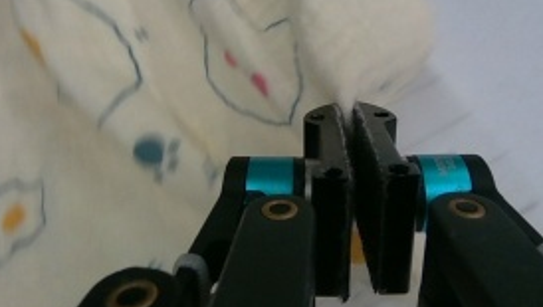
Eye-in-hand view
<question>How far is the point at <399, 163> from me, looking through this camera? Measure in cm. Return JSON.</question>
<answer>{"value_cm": 8.1}</answer>
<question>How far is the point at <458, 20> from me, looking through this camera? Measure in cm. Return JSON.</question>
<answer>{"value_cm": 17.7}</answer>
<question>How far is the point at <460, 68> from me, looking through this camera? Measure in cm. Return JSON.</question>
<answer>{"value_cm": 16.8}</answer>
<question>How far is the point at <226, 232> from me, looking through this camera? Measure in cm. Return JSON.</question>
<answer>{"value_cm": 7.3}</answer>
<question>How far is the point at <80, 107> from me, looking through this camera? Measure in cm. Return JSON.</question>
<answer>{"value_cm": 16.8}</answer>
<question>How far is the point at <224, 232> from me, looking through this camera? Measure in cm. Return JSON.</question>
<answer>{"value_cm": 7.3}</answer>
